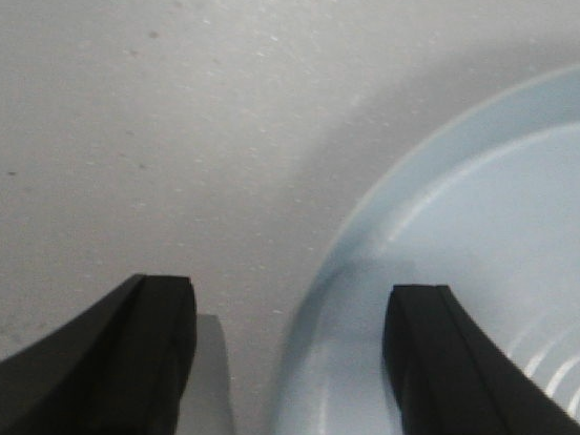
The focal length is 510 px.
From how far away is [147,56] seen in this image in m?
0.136

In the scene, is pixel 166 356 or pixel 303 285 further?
pixel 303 285

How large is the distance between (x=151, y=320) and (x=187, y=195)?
46mm

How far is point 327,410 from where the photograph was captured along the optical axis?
132 mm

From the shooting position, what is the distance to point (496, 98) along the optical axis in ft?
0.427

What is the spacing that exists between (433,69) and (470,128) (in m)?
0.018

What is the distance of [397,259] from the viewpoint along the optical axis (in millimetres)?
132

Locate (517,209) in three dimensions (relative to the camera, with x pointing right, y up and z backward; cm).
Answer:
(5.7, 0.2, -13.0)

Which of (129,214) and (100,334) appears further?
(129,214)

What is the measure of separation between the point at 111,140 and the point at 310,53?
57 millimetres

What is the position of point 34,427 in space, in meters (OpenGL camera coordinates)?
(-0.032, -0.026, -0.066)

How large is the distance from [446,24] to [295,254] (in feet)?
0.234

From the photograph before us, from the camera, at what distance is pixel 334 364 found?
0.132 m

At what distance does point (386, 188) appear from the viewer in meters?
0.132

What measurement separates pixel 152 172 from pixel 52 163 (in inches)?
1.06

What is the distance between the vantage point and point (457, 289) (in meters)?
0.131

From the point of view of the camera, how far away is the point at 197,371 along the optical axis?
0.442 ft

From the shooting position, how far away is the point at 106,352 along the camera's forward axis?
0.282 ft

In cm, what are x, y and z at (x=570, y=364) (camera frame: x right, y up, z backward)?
(7.0, -3.6, -13.0)

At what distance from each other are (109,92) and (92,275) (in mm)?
48

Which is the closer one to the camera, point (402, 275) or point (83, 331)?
point (83, 331)
